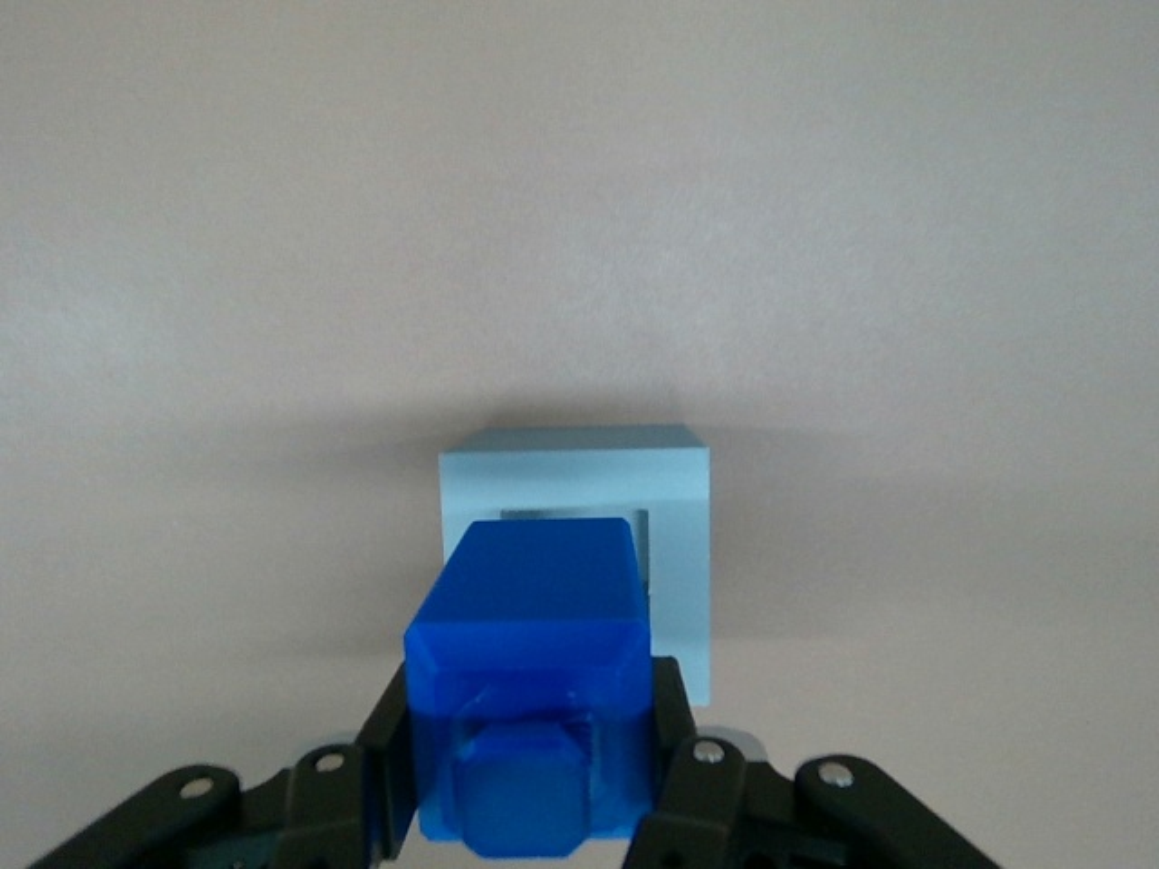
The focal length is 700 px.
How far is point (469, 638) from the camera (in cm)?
13.2
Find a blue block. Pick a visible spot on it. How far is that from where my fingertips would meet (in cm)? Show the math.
Where the fingertips would meet: pixel (543, 675), depth ≈ 15.5 cm
Blue block: pixel (529, 659), depth ≈ 13.0 cm
Forward = object depth - fingertip depth = 13.0 - 15.5 = -2.5 cm
Right of the fingertips ≈ -0.1 cm
Down from the fingertips ≈ -1.1 cm
Distance = √(forward² + right² + down²) = √((-2.5)² + (-0.1)² + (-1.1)²) = 2.7 cm
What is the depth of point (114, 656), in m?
0.331
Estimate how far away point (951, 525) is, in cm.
31.2
